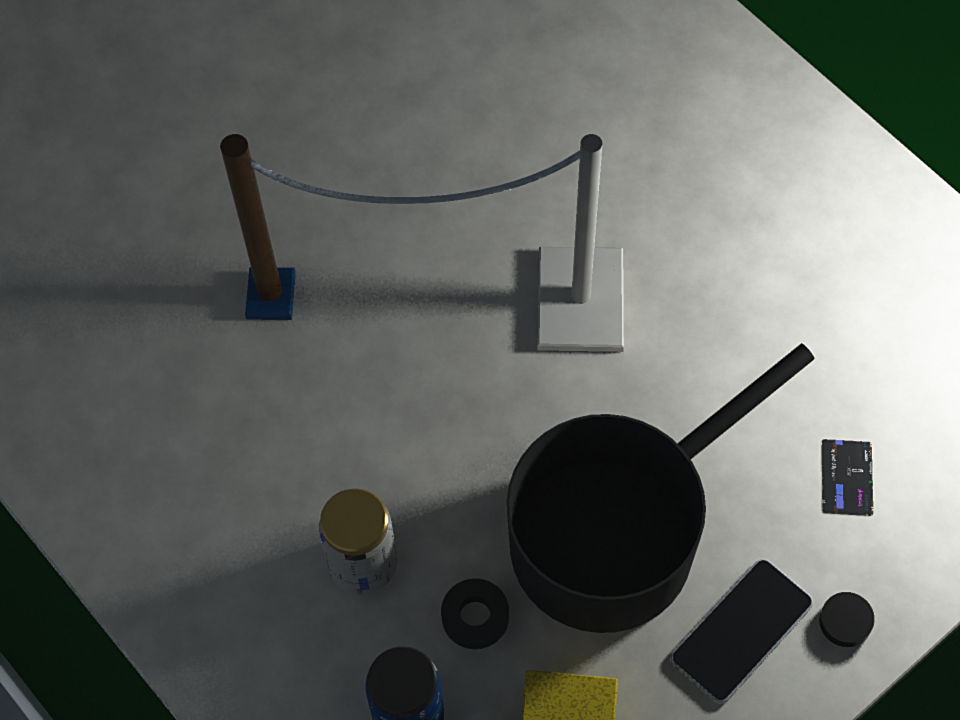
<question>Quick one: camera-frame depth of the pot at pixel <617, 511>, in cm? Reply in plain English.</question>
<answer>Depth: 200 cm.</answer>
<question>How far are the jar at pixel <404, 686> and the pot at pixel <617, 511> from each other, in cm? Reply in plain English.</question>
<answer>34 cm or so.</answer>
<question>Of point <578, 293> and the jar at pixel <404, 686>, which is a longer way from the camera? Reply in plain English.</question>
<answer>Point <578, 293> is further away.</answer>
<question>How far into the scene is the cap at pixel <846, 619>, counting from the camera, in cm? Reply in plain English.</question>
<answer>That's 193 cm.</answer>
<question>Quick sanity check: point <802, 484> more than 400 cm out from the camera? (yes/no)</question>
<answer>No</answer>
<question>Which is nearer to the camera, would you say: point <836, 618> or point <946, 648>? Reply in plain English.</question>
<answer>point <836, 618></answer>
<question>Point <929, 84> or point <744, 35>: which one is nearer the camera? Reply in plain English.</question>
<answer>That would be point <744, 35>.</answer>
